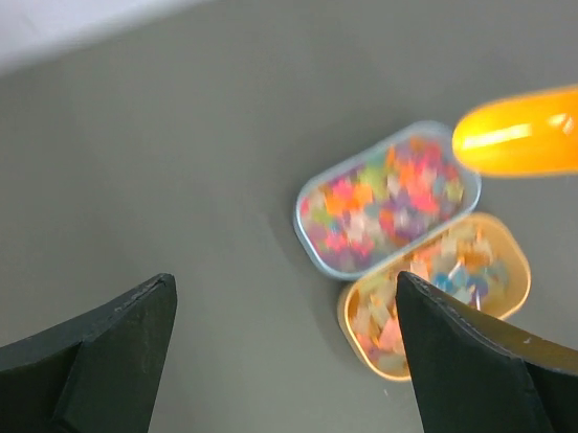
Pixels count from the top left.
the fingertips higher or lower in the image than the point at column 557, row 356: higher
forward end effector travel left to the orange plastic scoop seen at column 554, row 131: 170 millimeters
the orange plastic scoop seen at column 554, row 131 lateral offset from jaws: 200 millimeters to the right
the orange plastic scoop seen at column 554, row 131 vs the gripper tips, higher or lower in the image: higher
